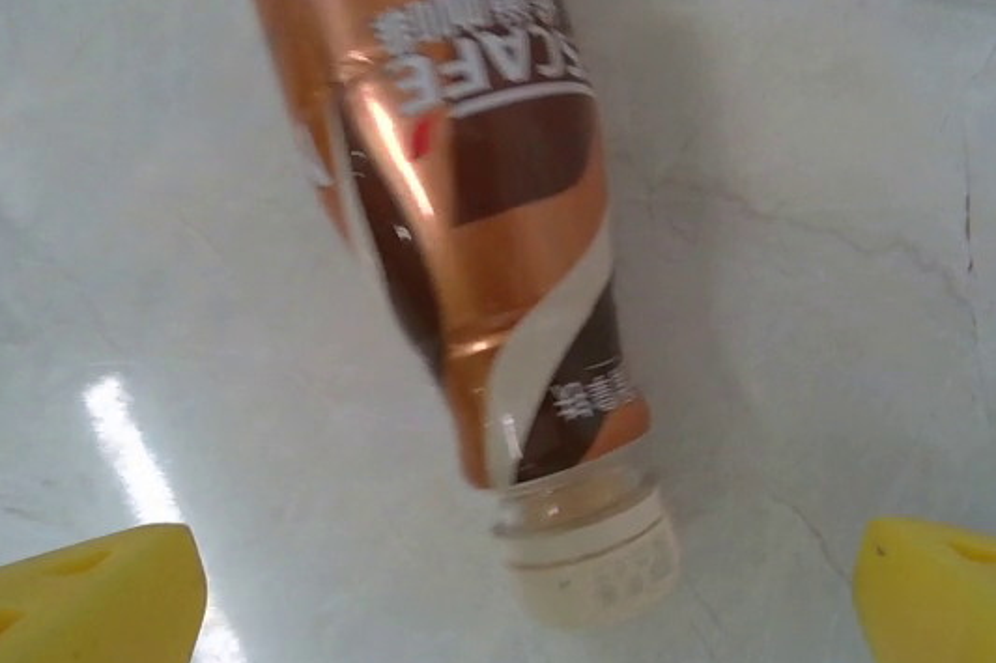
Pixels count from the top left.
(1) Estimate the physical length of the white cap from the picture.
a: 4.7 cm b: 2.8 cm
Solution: b
